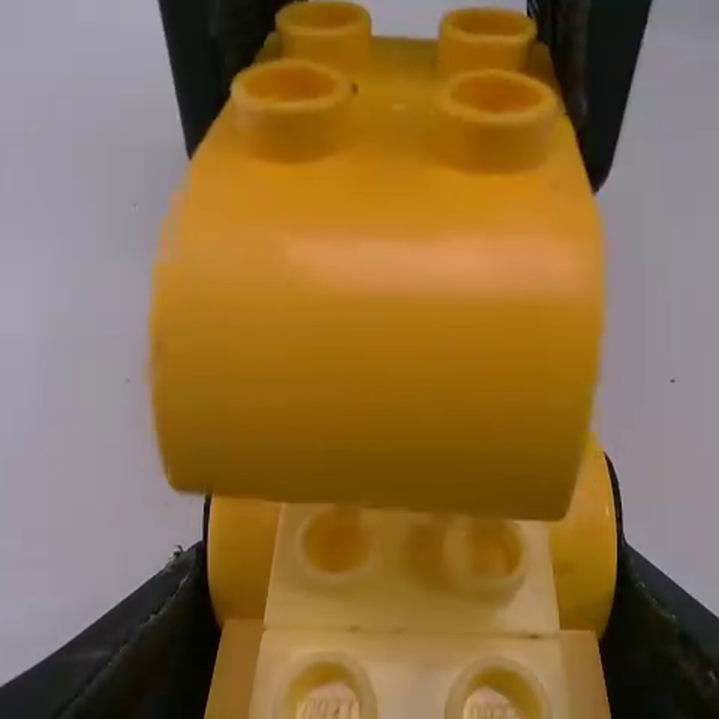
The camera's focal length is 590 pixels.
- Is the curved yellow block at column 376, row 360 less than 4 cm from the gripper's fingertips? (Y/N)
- N.
